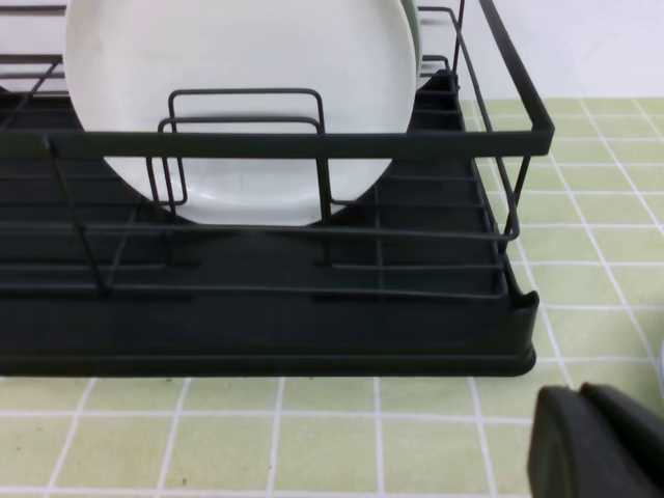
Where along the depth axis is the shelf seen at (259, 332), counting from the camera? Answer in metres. 0.333 m
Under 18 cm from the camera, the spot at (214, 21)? no
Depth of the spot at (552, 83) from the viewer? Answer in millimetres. 594 mm
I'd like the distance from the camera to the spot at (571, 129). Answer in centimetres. 55.2 cm
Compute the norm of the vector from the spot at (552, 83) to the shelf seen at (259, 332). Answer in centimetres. 41.5 cm
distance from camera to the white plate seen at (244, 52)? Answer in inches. 13.4 in
